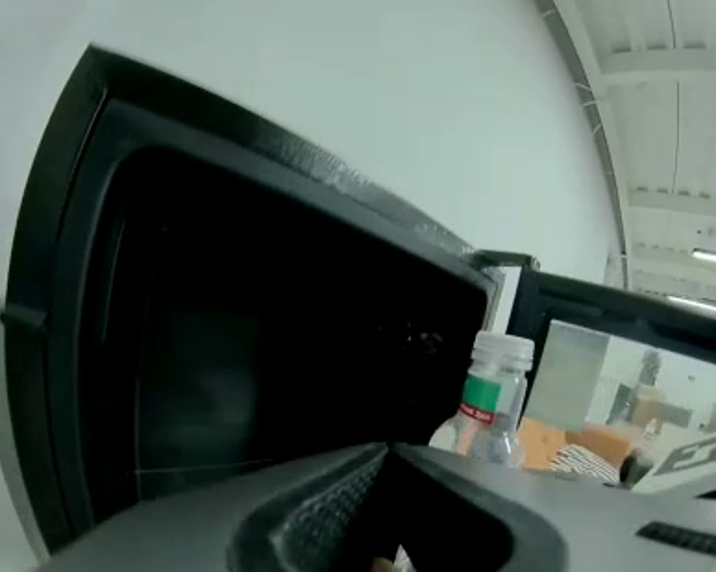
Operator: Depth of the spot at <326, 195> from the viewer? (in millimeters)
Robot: Measured from the camera, the spot at <326, 195> is 152mm away.
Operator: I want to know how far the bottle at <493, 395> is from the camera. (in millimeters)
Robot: Relative to the camera, the bottle at <493, 395> sits at a depth of 147mm.
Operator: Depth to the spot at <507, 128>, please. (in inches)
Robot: The depth of the spot at <507, 128> is 34.9in.
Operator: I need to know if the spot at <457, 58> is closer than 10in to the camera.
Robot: no
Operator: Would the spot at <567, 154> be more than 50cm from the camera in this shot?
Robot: yes
